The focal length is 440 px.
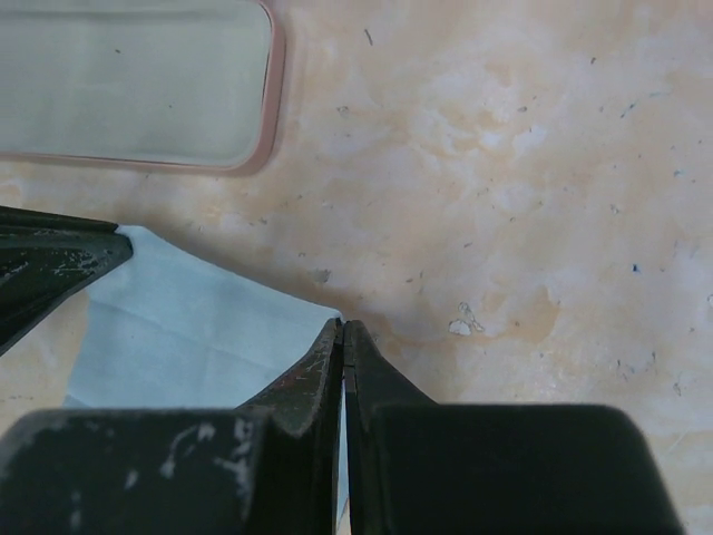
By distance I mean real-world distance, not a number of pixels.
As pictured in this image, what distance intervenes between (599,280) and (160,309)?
17.2cm

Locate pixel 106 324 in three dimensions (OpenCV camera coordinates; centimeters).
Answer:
(-11.1, 2.4, 19.2)

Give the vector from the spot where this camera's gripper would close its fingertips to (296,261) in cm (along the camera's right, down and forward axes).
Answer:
(-2.0, -2.4, 2.7)

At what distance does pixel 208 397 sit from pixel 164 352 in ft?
0.090

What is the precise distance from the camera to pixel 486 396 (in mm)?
159

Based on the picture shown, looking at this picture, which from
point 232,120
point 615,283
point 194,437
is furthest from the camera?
point 232,120

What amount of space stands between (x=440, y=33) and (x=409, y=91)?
0.98 inches

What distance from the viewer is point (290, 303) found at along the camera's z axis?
16.9 cm

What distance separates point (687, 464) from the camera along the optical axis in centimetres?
14.5

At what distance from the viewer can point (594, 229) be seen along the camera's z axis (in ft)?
0.502

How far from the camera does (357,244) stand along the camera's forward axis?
17.1 cm

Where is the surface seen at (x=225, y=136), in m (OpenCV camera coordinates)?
(-0.055, -0.056, 0.182)

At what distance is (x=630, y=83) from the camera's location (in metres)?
0.152

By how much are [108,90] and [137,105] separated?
1.7cm

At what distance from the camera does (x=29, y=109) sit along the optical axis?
20.6cm

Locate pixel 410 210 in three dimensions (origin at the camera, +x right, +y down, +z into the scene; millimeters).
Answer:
(21, -23, 167)

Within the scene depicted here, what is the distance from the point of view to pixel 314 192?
17.6 cm

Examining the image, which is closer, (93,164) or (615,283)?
(615,283)

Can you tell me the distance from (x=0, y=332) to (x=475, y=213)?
0.175 meters

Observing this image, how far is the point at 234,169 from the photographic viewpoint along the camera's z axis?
6.70 inches

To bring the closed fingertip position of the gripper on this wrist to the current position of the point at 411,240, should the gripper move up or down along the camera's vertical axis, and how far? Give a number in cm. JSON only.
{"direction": "up", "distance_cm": 3.2}

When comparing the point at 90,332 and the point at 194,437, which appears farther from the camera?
the point at 90,332

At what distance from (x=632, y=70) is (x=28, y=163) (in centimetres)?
26.1

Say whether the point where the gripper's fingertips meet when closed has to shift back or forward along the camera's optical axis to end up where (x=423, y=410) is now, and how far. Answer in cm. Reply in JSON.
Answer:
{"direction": "back", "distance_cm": 11.5}

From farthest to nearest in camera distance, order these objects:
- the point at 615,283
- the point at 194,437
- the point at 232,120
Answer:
1. the point at 232,120
2. the point at 615,283
3. the point at 194,437

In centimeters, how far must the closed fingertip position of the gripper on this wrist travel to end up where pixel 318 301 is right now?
2.9

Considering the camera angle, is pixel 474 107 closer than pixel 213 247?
Yes
